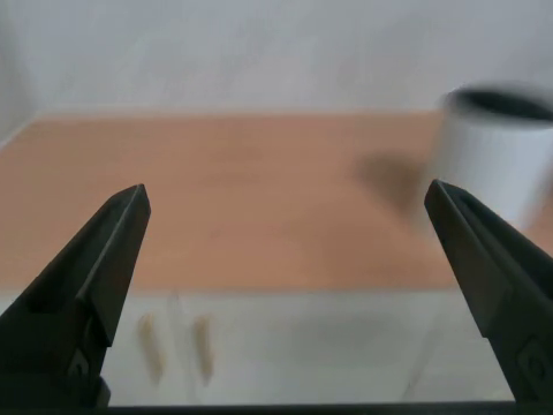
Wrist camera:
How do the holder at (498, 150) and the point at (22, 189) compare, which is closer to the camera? The holder at (498, 150).
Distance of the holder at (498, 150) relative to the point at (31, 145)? 85.9 centimetres.
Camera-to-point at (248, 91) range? 93.8 centimetres.
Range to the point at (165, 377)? 62.5 centimetres.
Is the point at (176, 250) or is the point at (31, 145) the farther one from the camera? The point at (31, 145).
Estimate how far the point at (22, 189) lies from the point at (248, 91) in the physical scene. 54.5 centimetres.
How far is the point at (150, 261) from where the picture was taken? 49.7 centimetres.
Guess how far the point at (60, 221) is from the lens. 56.6 centimetres.
